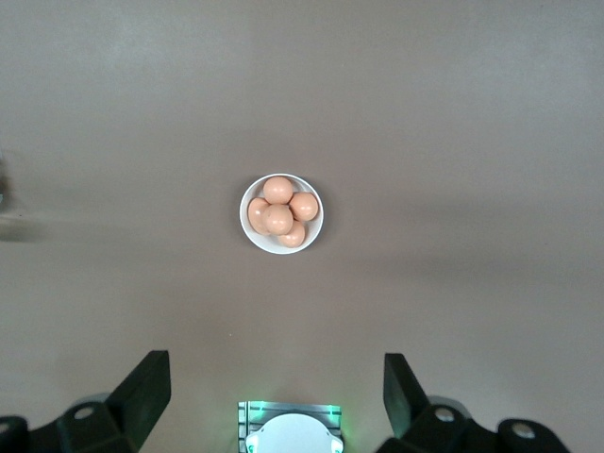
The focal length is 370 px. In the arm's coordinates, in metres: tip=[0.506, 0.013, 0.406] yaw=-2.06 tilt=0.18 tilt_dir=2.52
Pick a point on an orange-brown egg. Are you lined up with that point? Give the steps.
Orange-brown egg: pixel (305, 207)
Going straight down, the gripper lands at: (300, 193)
Error right in the image ≈ 0.007 m
Error up in the image ≈ -0.017 m
Image right, in the arm's axes = (cos(yaw), sin(yaw)) = (cos(-2.06), sin(-2.06)) = (-0.470, -0.883)
Image up, in the arm's axes = (-sin(yaw), cos(yaw)) = (0.883, -0.470)
Move = error right × image right + error up × image up = 0.007 × (-0.470, -0.883) + (-0.017) × (0.883, -0.470) = (-0.018, 0.002) m
Target = tip + move = (0.506, 0.013) + (-0.018, 0.002) = (0.488, 0.015) m
Length of the move = √((-0.018)² + 0.002²) = 0.018 m
Lined up (within 0.02 m)? 0.018 < 0.02, so yes
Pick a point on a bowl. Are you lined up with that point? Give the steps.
Bowl: pixel (269, 244)
Going straight down, the gripper lands at: (300, 193)
Error right in the image ≈ -0.047 m
Error up in the image ≈ -0.078 m
Image right, in the arm's axes = (cos(yaw), sin(yaw)) = (cos(-2.06), sin(-2.06)) = (-0.470, -0.883)
Image up, in the arm's axes = (-sin(yaw), cos(yaw)) = (0.883, -0.470)
Move = error right × image right + error up × image up = -0.047 × (-0.470, -0.883) + (-0.078) × (0.883, -0.470) = (-0.047, 0.078) m
Target = tip + move = (0.506, 0.013) + (-0.047, 0.078) = (0.459, 0.091) m
Length of the move = √((-0.047)² + 0.078²) = 0.091 m
Lined up (within 0.02 m)? 0.091 ≥ 0.02, so no
